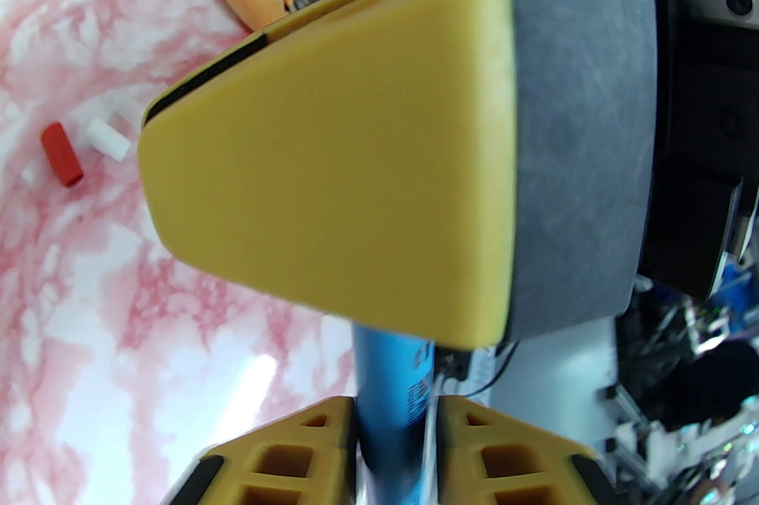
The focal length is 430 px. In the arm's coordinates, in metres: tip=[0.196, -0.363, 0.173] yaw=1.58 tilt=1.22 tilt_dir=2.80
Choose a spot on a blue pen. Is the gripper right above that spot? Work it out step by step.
Blue pen: at (394, 383)
Where the gripper would land: (166, 413)
Offset right in the image ≈ -0.012 m, after correcting for the viewing angle (in raw pixels, the point is right of the landing spot)
Offset up in the image ≈ 0.000 m
Image right, in the arm's axes = (cos(yaw), sin(yaw)) = (cos(1.58), sin(1.58)) = (-0.009, 1.000)
Image up, in the arm's axes = (-sin(yaw), cos(yaw)) = (-1.000, -0.009)
Move = offset right × image right + offset up × image up = -0.012 × (-0.009, 1.000) + 0.000 × (-1.000, -0.009) = (0.000, -0.012) m
Target = tip + move = (0.196, -0.363) + (0.000, -0.012) = (0.196, -0.375) m
Length of the move = √(0.000² + (-0.012)²) = 0.012 m
Lined up (within 0.02 m)? 0.012 < 0.02, so yes
